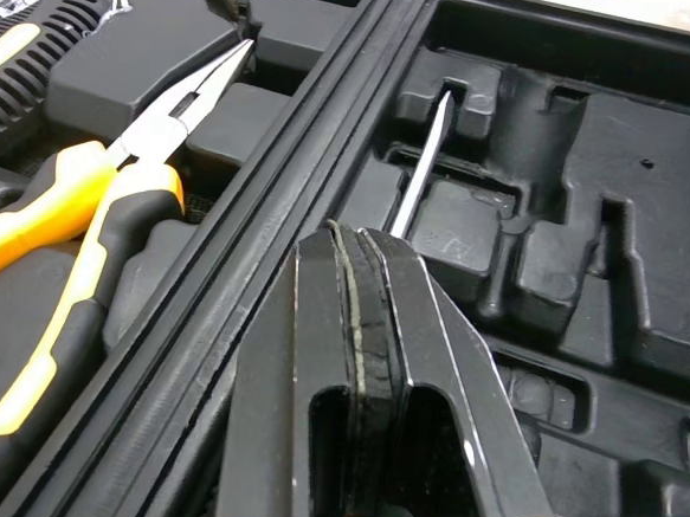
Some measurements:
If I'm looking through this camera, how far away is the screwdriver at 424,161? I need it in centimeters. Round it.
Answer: 13
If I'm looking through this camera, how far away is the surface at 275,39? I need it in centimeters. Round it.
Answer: 15
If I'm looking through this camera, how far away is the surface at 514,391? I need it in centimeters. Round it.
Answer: 11
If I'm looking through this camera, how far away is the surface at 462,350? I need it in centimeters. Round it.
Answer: 6
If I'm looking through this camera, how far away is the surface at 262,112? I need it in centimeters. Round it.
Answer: 13
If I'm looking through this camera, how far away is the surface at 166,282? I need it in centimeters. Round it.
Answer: 10
